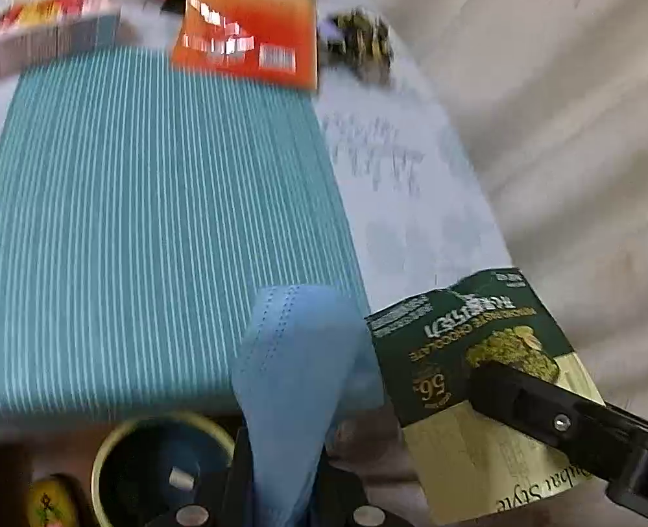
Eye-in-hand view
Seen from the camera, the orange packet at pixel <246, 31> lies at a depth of 28.3 centimetres.
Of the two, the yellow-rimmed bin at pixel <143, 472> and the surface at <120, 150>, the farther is the yellow-rimmed bin at pixel <143, 472>.
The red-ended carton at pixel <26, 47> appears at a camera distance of 19.1 centimetres.
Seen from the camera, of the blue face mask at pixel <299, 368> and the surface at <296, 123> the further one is the surface at <296, 123>.
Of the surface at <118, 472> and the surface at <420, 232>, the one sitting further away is the surface at <118, 472>.
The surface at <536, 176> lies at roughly 37.3 centimetres from the camera.
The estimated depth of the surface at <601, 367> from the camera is 31.6 centimetres.
